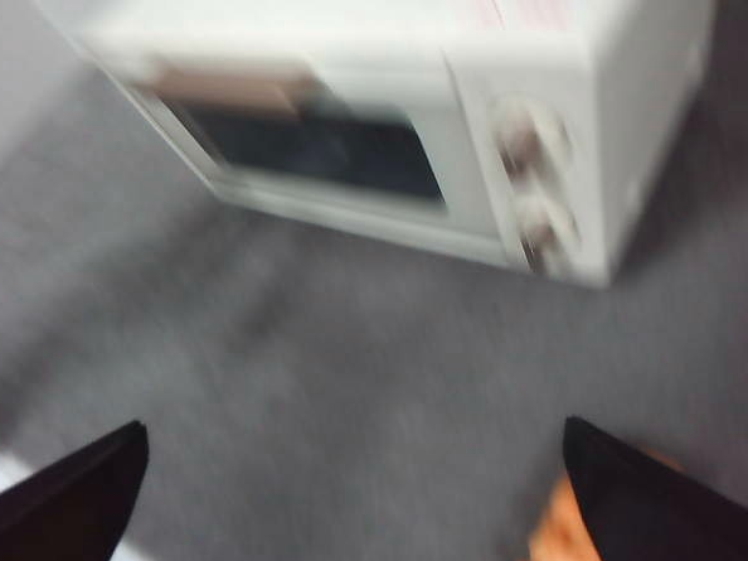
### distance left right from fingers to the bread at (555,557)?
The horizontal offset in the image from the tool tip to the bread at (555,557) is 0.099 m to the right.

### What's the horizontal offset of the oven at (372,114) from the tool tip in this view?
The left/right gap between the gripper fingers and the oven at (372,114) measures 0.009 m to the right.

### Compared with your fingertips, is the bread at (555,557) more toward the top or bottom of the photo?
The bread at (555,557) is nearer the bottom of the photo than the fingertips.

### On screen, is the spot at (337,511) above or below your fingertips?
In the shot, the spot at (337,511) is below the fingertips.

